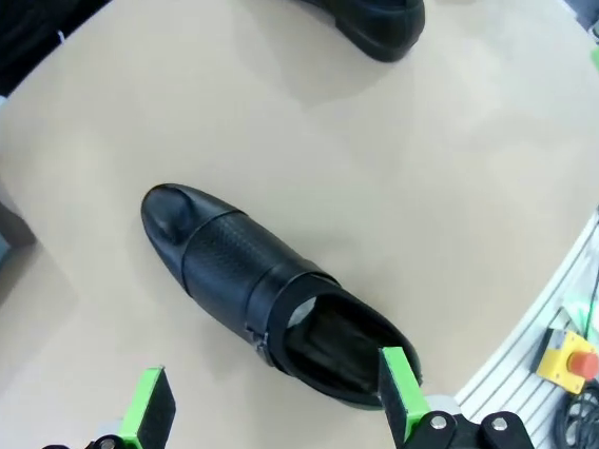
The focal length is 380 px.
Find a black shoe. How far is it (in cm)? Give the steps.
Pixel: (310, 329)
Edges: (244, 338), (305, 259)
Size in pixels = sqrt((305 - 244)**2 + (338 - 259)**2) = 100 px
Actual size ~ 7.3 cm
Distance from the camera = focal length * actual size / size in pixels = 380 * 7.3 / 100 = 27.7 cm
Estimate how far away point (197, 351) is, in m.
0.341
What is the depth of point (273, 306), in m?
0.252
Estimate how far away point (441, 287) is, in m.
0.338
